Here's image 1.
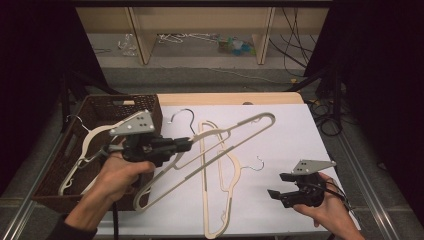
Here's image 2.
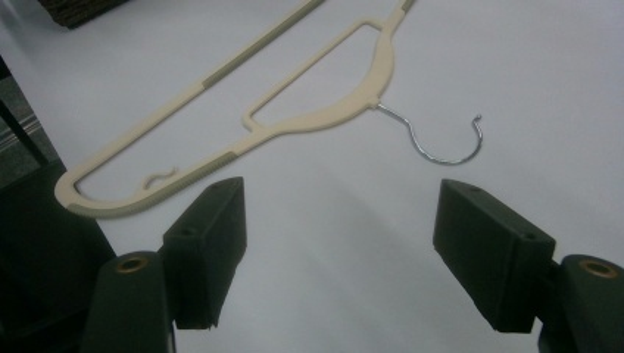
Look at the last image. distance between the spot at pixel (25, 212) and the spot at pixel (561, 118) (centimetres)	48.9
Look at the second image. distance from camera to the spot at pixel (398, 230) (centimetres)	19.4
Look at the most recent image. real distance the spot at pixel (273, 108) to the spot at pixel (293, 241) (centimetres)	10.9
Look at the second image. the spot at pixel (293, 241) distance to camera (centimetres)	19.7
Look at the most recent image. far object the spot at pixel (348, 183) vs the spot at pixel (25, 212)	spot at pixel (25, 212)
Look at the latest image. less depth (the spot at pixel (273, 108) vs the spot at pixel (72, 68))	spot at pixel (273, 108)
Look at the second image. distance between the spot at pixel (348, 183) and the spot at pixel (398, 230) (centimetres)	4.4
